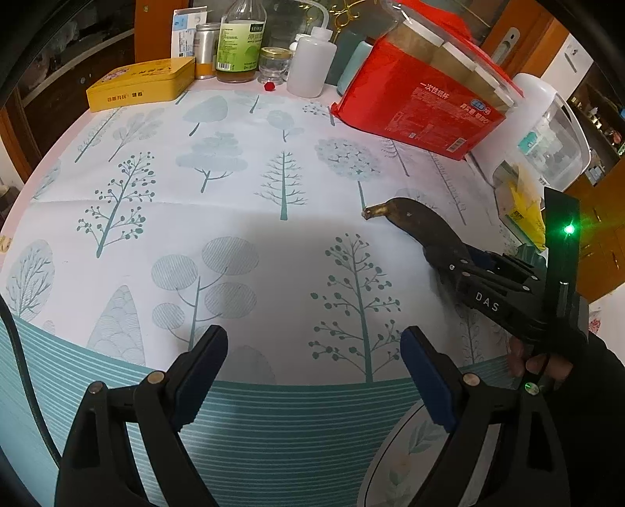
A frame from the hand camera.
Input: Which one is closer to the lens, the banana at (x=413, y=220) or the patterned plate at (x=406, y=456), in this image?
Output: The patterned plate.
Input: Find the distance between the surface at (x=440, y=234) and the camera. Roughly is fine. Write numbers in words.
Output: Two hundred twelve millimetres.
Input: How far do you reckon the patterned plate at (x=406, y=456) is from the banana at (x=413, y=220)? Roughly is fine. Write numbers in words.
Output: Two hundred fifteen millimetres.
Input: Depth to the surface at (x=493, y=222), please. Roughly is fine. Write numbers in words.
Output: Three hundred eighteen millimetres.
Input: Check: the surface at (x=227, y=274) nearer than 300 millimetres to camera?
Output: Yes.
Input: Tell me if the surface at (x=336, y=262) is beyond 400 millimetres from the camera.
Output: No.
